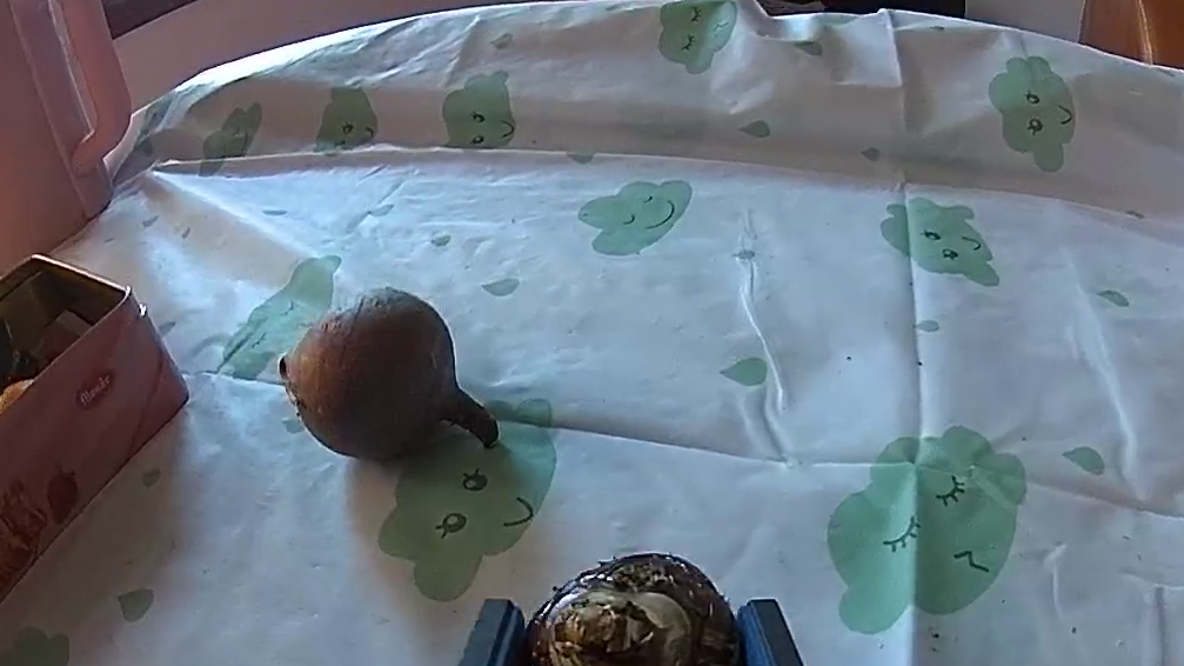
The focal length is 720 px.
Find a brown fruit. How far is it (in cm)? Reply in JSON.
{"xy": [369, 379], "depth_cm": 17.6}
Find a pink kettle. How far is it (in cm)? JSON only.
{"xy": [29, 172], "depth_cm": 35.2}
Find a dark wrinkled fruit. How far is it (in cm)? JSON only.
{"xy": [630, 660], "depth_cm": 10.4}
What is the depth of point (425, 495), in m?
0.19
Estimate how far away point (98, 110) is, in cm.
35.8
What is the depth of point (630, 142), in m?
0.34
